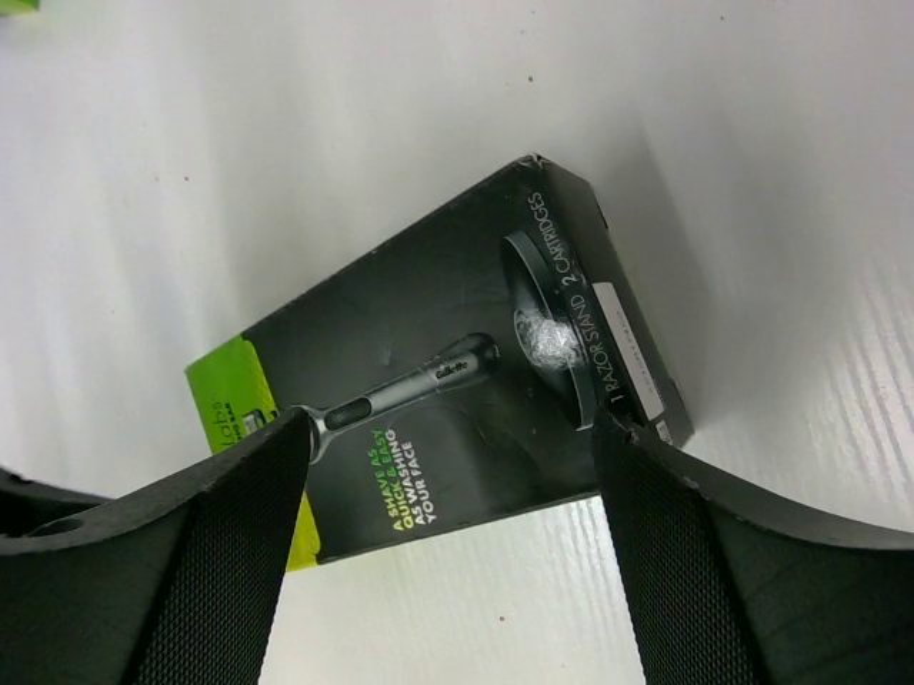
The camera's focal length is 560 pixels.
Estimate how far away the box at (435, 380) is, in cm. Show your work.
Physical size ≈ 9.5 cm
Opposite edges: (366, 255), (511, 515)
Size in pixels = √((511 - 366)² + (515 - 255)²) = 298 px
Distance = focal length · physical size / size in pixels = 560 · 9.5 / 298 = 17.9 cm
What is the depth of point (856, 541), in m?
0.063
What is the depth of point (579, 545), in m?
0.213
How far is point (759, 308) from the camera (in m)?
0.177
